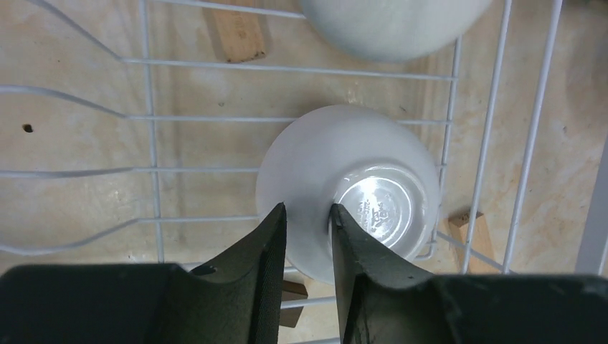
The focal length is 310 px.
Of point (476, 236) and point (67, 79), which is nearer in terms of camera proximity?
point (67, 79)

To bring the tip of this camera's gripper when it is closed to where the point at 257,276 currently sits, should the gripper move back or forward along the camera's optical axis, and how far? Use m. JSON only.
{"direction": "back", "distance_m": 0.076}

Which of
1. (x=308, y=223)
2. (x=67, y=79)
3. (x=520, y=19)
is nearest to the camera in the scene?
(x=308, y=223)

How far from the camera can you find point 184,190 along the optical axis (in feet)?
0.68

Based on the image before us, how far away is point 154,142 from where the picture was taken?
0.644 ft

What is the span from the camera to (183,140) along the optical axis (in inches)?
7.86

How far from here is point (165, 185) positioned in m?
0.20

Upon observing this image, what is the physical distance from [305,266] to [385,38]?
0.12m

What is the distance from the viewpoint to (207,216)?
21.4 centimetres

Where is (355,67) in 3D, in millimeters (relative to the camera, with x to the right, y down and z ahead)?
(32, -73, 214)

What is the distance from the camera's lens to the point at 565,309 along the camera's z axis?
3.1cm

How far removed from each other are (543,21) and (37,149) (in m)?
0.36

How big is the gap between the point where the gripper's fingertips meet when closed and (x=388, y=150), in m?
0.05

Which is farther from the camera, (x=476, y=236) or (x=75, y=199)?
(x=476, y=236)

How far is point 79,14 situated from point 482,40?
267mm

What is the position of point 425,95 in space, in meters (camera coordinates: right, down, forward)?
(0.087, -0.057, 0.230)

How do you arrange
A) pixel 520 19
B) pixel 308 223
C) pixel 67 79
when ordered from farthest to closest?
pixel 520 19
pixel 67 79
pixel 308 223

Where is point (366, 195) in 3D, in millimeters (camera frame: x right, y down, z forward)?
(28, 11, 149)

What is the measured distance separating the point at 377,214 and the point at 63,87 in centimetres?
19.3

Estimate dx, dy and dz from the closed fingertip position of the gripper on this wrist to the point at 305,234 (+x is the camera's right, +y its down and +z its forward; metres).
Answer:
(-0.002, 0.010, -0.002)

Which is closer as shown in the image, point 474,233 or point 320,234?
point 320,234

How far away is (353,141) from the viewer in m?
0.15

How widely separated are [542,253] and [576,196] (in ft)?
0.20

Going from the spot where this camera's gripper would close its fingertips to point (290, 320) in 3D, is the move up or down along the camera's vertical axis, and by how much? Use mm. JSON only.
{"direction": "down", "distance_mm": 93}

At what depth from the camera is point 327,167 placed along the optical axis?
0.475 ft

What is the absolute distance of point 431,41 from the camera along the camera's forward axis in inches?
6.27

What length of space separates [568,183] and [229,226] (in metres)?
0.30
